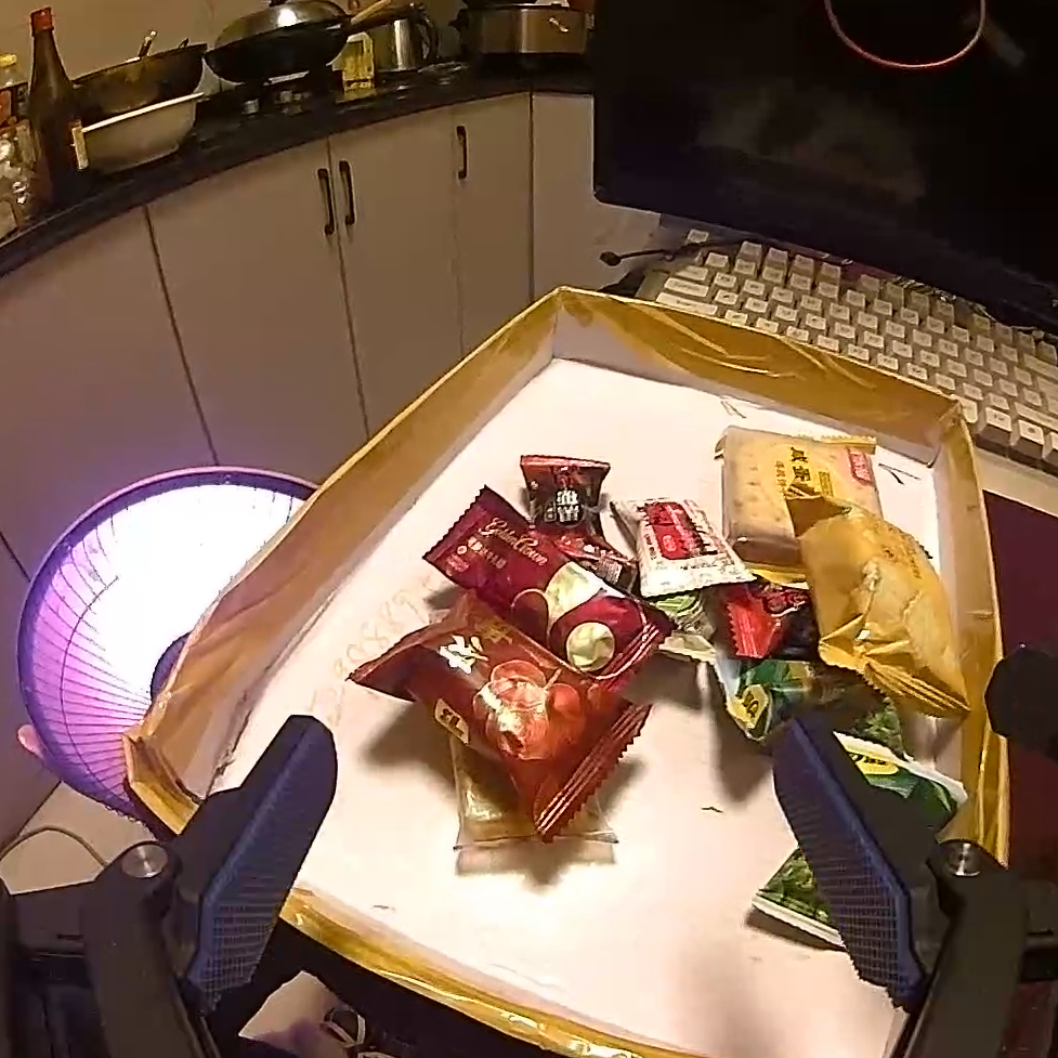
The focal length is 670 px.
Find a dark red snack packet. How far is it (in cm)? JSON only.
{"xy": [505, 694], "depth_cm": 16.0}
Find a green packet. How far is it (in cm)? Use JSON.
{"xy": [787, 900], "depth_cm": 14.8}
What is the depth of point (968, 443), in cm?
25.5
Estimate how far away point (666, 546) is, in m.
0.23
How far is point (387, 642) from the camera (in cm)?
21.3
